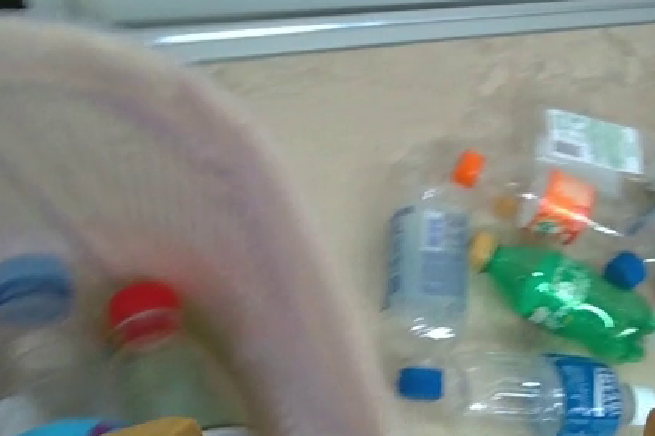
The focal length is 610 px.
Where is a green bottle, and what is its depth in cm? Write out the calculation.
Location: (559, 292)
Edge pixels: (562, 335), (595, 270)
Apparent span = √((595 - 562)² + (335 - 270)²) = 73 px
Physical span ≈ 5.7 cm
Distance from the camera = focal length × physical span / apparent span = 610 × 5.7 / 73 = 47.6 cm
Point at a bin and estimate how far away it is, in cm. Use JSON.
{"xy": [75, 145], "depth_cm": 19.0}
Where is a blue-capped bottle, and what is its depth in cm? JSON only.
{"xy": [520, 399], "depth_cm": 41.7}
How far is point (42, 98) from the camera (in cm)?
17.1
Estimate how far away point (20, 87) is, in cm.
16.7
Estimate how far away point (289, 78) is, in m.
0.548
